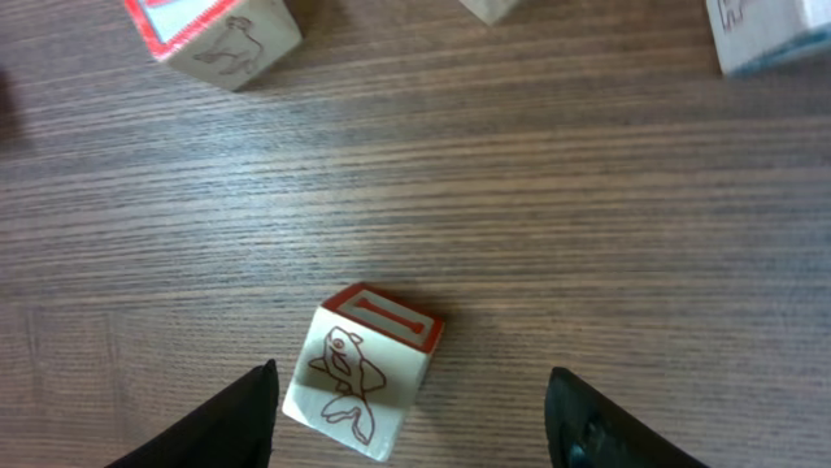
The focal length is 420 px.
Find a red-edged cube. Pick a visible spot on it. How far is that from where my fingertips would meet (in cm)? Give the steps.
Where the fingertips would meet: at (410, 387), depth ≈ 9.5 cm
Red-edged cube: at (370, 371), depth ≈ 9.8 cm
Ahead = object depth - fingertip depth = 9.8 - 9.5 = 0.3 cm
Right of the fingertips ≈ -0.9 cm
Down from the fingertips ≈ -0.3 cm
Straight-line distance = sqrt(ahead^2 + right^2 + down^2) = sqrt(0.3^2 + (-0.9)^2 + (-0.3)^2) = 1.0 cm
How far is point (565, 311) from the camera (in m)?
0.121
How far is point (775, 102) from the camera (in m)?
0.107
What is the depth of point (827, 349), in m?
0.109
